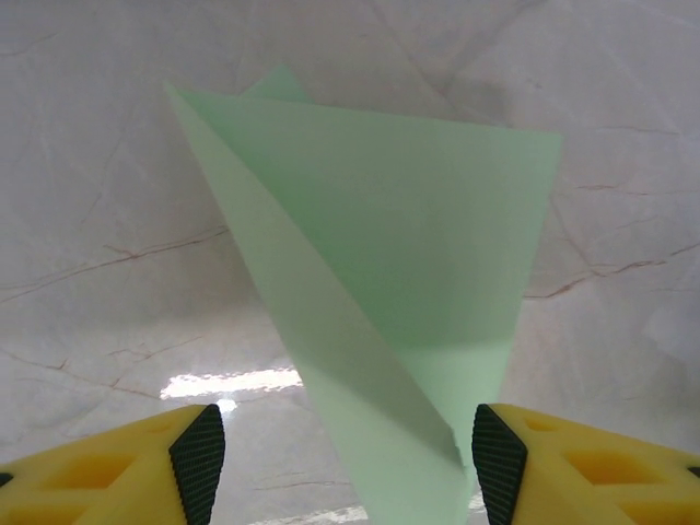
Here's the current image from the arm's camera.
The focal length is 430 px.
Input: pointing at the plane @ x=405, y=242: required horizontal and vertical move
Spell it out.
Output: One inch to the right, then one inch up.
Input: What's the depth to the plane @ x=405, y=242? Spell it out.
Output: Five inches.
